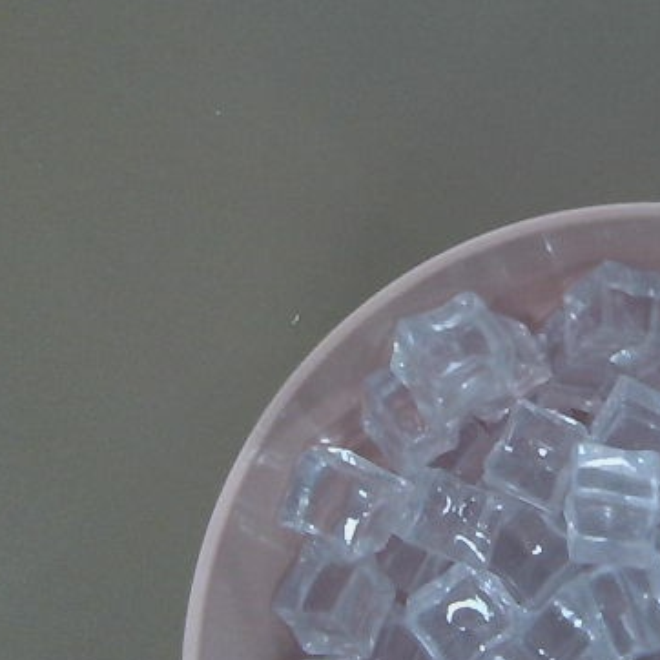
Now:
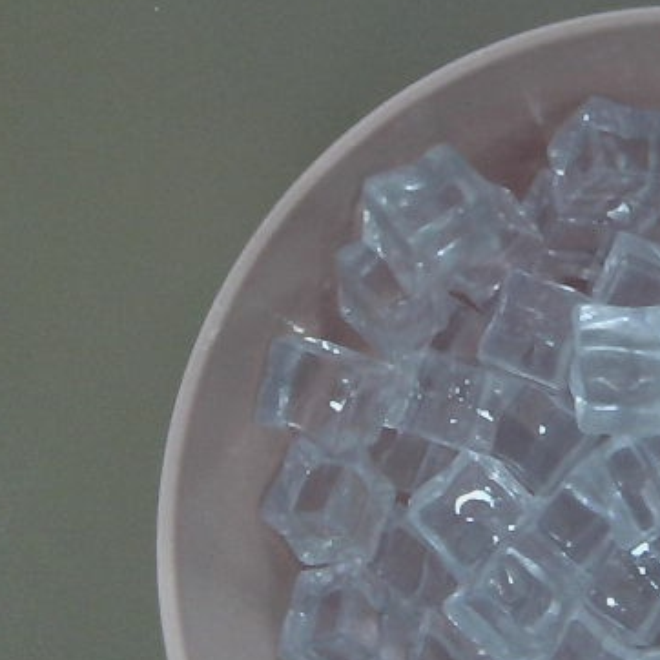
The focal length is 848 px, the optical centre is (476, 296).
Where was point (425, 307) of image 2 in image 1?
[440, 432]
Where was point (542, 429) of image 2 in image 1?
[535, 549]
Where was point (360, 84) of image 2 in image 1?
[397, 198]
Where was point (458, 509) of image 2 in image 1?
[451, 616]
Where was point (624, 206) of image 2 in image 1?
[626, 352]
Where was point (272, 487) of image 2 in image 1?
[286, 581]
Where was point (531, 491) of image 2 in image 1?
[519, 602]
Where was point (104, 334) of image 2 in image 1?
[138, 405]
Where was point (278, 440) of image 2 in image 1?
[294, 538]
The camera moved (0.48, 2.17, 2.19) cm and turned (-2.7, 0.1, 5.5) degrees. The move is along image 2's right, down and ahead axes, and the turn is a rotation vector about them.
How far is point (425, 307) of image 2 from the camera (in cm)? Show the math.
Same point in image 1: (440, 432)
Lens distortion: small
With the camera's turn undone = (440, 432) rotated by (2.7, -0.1, -5.5) degrees = (450, 394)
Parallax in y = 394 − 307 = 87 px
Pixels from centre = 394 − 296 = 98 px
Depth = (focal length × move down − pixels from centre × move ahead) / parallax = (848 × 2.17 − 98 × 2.19) / 87 = (1840.16 − 214.62) / 87 = 1625.54 / 87 = 18.7 cm
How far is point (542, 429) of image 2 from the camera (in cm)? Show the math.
Same point in image 1: (535, 549)
Lens distortion: small
With the camera's turn undone = (535, 549) rotated by (2.7, -0.1, -5.5) degrees = (555, 499)
Parallax in y = 499 − 429 = 70 px
Pixels from centre = 499 − 296 = 203 px
Depth = (focal length × move down − pixels from centre × move ahead) / parallax = (848 × 2.17 − 203 × 2.19) / 70 = (1840.16 − 444.57) / 70 = 1395.59 / 70 = 19.9 cm
